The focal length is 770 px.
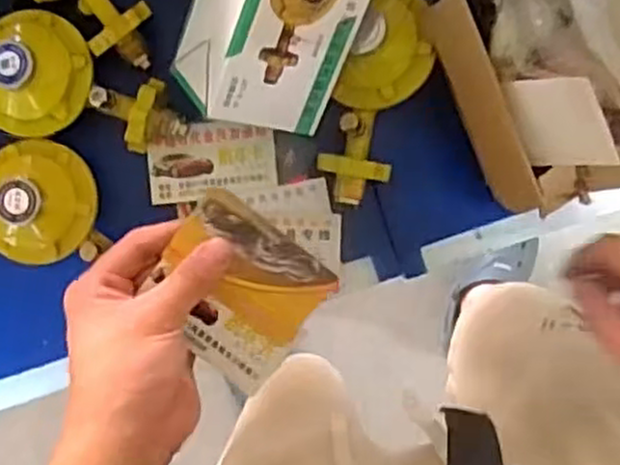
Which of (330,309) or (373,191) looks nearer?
(373,191)

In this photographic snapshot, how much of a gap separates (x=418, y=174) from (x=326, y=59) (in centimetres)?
11.6

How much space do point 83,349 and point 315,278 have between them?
0.128 metres

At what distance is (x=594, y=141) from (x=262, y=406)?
474 mm

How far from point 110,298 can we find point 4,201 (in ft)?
0.397

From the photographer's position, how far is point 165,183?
1.738 ft

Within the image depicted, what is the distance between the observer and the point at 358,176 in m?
0.514

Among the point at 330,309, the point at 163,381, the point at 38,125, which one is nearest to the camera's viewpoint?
the point at 163,381

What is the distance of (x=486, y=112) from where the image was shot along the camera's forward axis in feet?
1.550

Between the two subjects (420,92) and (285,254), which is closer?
(285,254)

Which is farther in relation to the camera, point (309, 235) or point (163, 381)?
point (309, 235)

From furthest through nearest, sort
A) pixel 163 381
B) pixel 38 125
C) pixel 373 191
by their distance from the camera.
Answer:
pixel 373 191, pixel 38 125, pixel 163 381

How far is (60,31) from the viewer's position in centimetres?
48.8

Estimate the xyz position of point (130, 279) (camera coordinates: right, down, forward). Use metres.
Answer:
(-0.100, 0.026, 0.421)

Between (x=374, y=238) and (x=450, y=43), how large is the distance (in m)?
0.147

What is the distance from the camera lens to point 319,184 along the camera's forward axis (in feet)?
1.742

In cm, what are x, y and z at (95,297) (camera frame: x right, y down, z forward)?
(-11.5, 3.5, 40.3)

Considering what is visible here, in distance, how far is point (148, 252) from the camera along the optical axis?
0.423 metres

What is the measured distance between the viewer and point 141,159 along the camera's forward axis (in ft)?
1.719

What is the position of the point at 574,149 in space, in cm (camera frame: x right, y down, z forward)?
(14.5, -4.6, 43.9)

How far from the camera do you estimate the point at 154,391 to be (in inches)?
15.09

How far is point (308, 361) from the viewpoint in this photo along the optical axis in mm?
844

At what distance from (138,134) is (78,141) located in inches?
2.02
